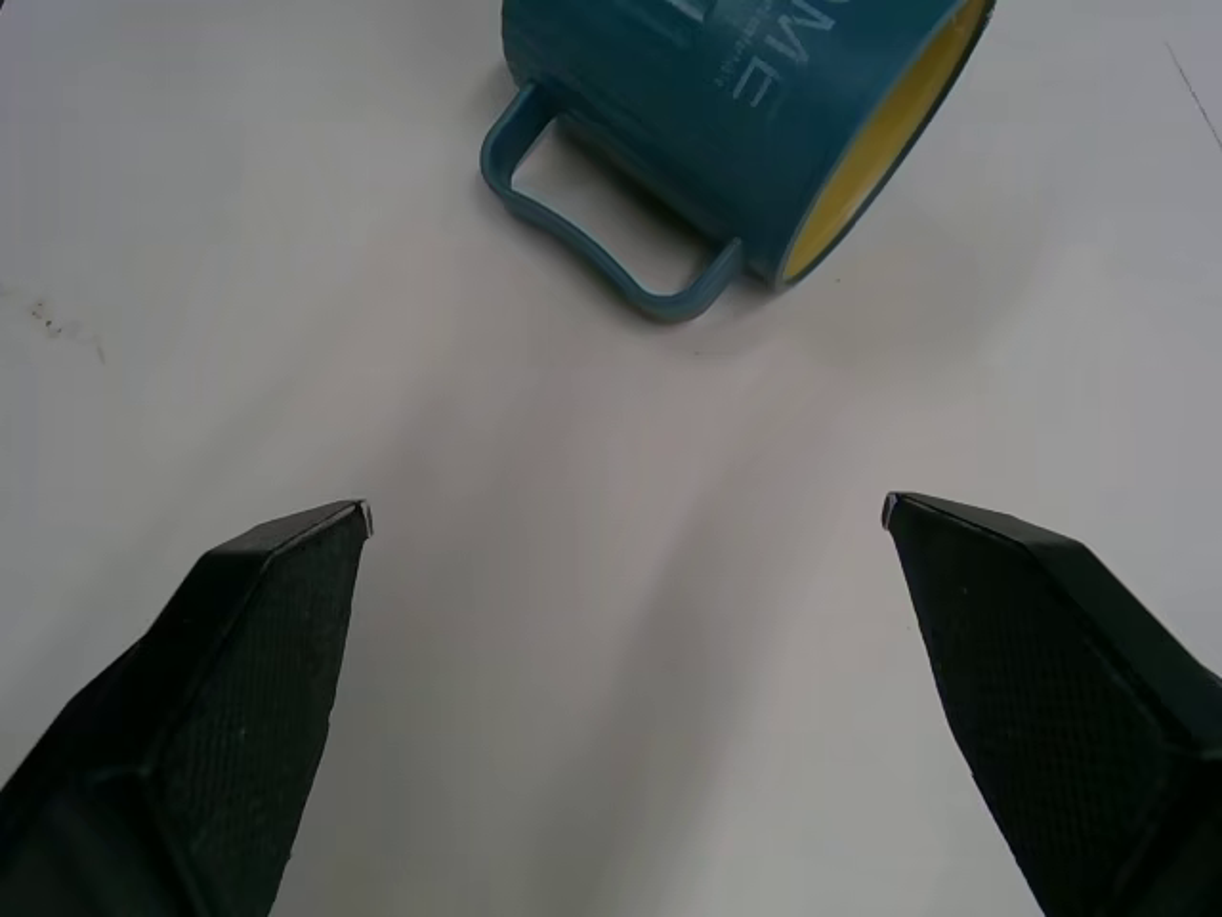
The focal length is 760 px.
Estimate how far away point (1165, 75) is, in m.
0.251
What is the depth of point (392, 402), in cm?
17.9
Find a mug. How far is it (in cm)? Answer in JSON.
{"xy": [766, 115], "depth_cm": 15.1}
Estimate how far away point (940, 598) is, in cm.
8.9
